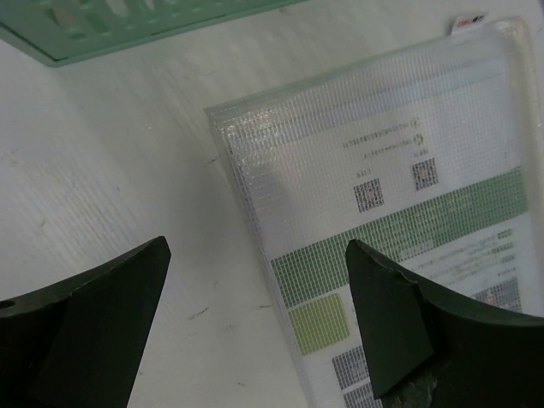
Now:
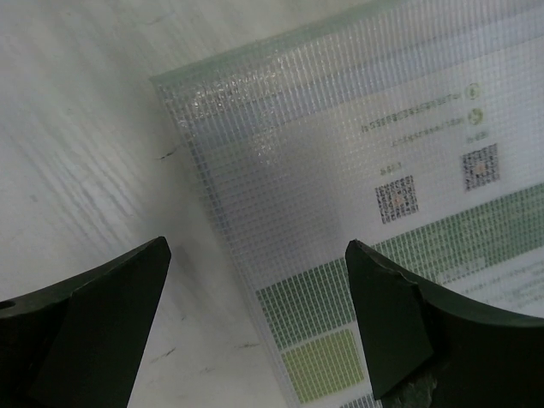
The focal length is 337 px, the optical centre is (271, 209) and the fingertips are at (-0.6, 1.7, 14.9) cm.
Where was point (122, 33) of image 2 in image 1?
[188, 81]
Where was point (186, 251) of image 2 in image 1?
[218, 229]
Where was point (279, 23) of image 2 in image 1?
[289, 77]
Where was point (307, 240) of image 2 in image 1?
[308, 222]
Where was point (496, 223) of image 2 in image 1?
[438, 214]
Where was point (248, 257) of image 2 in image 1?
[266, 234]
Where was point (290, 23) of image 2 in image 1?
[296, 77]
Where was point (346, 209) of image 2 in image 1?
[334, 201]
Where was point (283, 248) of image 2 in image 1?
[291, 227]
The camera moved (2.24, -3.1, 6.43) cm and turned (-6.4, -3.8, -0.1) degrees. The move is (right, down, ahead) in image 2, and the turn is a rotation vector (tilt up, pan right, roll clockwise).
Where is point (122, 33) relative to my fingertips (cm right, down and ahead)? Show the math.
In image 1: (188, 81)
Lens distortion: small
Without the rotation = (188, 81) rotated by (6.4, 3.8, 0.1) degrees = (208, 38)
Shift in x = 208 - 122 = 86 px
Pixels from centre = 208 - 271 = -63 px
Depth = (focal length * move right - pixels from centre * move ahead) / shift = (337 * 2.24 - (-63) * 6.43) / 86 = (754.88 - (-405.09)) / 86 = 1159.97 / 86 = 13.5 cm
Right of the camera = (x - centre x) * depth / focal length = (122 - 271) * 13.5 / 337 = -6.0 cm
Down from the camera = (y - centre y) * depth / focal length = (33 - 209) * 13.5 / 337 = -7.1 cm
From the fingertips = (right, down, depth) - fingertips = (-6.0, -7.1, 13.5) - (-0.6, 1.7, 14.9) = (-5.4, -8.8, -1.4) cm
Between the fingers? no
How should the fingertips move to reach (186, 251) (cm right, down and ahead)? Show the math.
In image 1: (218, 229)
Lens distortion: small
Without the rotation = (218, 229) rotated by (6.4, 3.8, 0.1) degrees = (241, 191)
Shift in y = 191 - 251 = -60 px
Pixels from centre = 191 - 209 = -18 px
Depth = (focal length * move down - pixels from centre * move ahead) / shift = (337 * (-3.1) - (-18) * 6.43) / (-60) = (-1044.7 - (-115.74)) / (-60) = -928.96 / (-60) = 15.5 cm
Right of the camera = (x - centre x) * depth / focal length = (186 - 271) * 15.5 / 337 = -3.9 cm
Down from the camera = (y - centre y) * depth / focal length = (251 - 209) * 15.5 / 337 = 1.9 cm
From the fingertips = (right, down, depth) - fingertips = (-3.9, 1.9, 15.5) - (-0.6, 1.7, 14.9) = (-3.3, 0.2, 0.6) cm
Between the fingers? maybe
